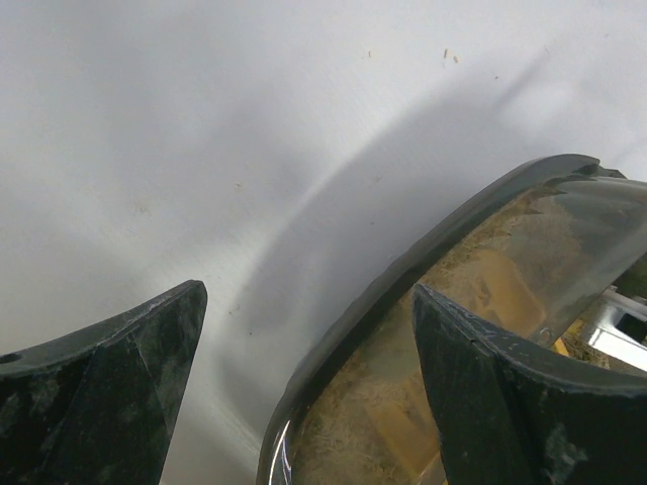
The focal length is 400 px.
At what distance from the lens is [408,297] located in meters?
0.178

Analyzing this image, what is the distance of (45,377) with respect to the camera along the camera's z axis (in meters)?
0.067

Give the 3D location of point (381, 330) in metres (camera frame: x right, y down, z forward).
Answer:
(0.026, 0.038, 0.176)

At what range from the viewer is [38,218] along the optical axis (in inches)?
7.42

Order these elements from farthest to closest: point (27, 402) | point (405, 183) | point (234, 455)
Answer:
point (405, 183) > point (234, 455) > point (27, 402)

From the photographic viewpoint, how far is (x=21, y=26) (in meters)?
0.184

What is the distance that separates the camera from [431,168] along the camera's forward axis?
25.2 cm

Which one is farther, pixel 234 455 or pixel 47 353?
pixel 234 455

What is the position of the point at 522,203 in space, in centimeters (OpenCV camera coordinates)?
(9.7, -2.0, 19.1)

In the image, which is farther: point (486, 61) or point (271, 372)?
point (486, 61)

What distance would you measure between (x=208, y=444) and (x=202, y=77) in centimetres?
19.9

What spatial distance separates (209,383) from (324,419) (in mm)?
75

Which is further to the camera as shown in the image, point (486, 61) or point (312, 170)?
point (486, 61)

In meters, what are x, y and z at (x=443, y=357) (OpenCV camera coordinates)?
(0.035, 0.032, 0.114)

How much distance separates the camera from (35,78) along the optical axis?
18.6 cm

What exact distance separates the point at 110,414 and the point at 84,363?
0.017 metres

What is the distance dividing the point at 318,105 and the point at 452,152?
0.093 meters

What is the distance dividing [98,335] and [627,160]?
36.7cm

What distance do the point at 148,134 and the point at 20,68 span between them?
2.42 inches

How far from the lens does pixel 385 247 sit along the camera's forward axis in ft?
0.803

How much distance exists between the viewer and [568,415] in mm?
61

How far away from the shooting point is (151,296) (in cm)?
20.4

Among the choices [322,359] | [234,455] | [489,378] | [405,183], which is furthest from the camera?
[405,183]
